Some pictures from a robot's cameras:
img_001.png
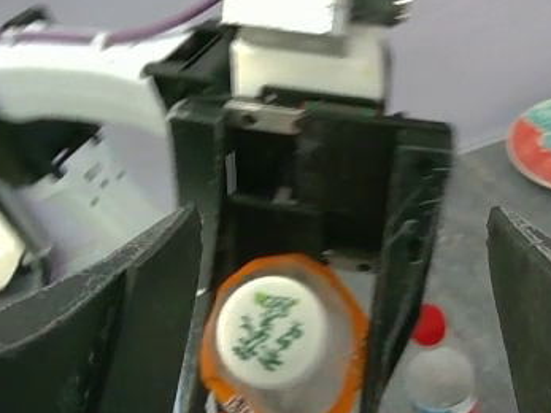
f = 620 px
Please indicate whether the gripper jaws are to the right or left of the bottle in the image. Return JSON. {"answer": "left"}
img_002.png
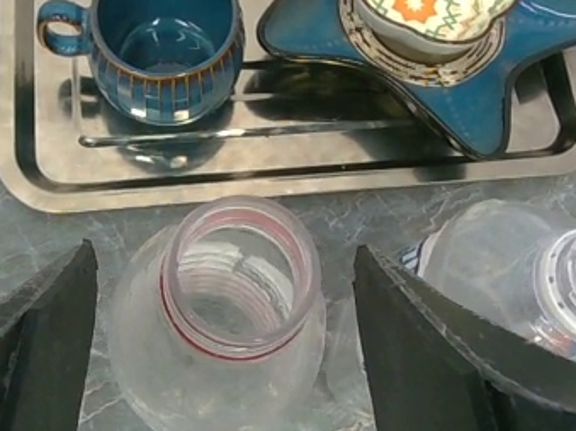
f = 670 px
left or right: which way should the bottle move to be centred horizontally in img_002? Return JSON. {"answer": "left"}
